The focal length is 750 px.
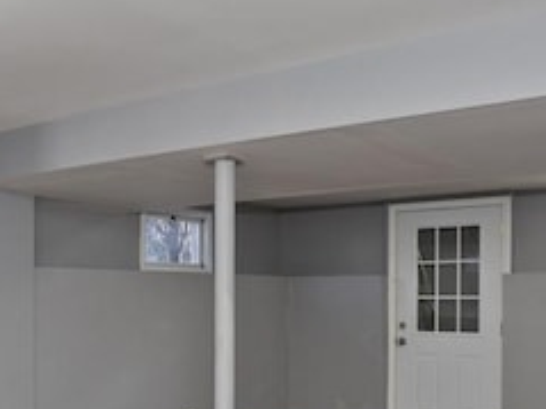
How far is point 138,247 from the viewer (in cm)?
585

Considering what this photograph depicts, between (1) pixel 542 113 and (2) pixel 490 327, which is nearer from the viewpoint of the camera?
(1) pixel 542 113

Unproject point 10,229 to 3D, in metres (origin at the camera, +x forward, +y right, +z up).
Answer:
(4.57, -1.64, -0.16)

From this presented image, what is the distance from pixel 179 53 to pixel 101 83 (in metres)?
0.53

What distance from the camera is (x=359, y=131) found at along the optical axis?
3.19 meters

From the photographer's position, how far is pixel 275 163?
152 inches

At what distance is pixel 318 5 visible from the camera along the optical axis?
2.56 m

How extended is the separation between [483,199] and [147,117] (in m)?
3.74

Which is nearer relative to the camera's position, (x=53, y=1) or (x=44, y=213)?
(x=53, y=1)

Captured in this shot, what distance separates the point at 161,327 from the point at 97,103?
2.51 m

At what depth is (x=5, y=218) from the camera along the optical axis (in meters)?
4.54

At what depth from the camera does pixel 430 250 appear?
268 inches

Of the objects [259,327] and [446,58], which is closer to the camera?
[446,58]

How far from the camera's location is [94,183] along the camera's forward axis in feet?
14.6

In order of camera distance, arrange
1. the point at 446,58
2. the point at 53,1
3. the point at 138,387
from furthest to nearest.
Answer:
the point at 138,387
the point at 446,58
the point at 53,1

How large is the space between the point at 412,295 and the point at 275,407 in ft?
5.35

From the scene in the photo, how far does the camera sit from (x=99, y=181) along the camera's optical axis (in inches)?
171

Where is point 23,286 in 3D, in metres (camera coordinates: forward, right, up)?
(4.61, -1.58, -0.52)

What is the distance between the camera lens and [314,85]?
10.3ft

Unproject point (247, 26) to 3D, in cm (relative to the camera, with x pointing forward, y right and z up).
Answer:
(272, -10, 60)

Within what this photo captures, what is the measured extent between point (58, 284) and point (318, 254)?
3.11 m

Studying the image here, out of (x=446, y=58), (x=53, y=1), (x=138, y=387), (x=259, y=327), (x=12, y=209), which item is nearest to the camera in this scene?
(x=53, y=1)

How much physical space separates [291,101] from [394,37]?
19.6 inches
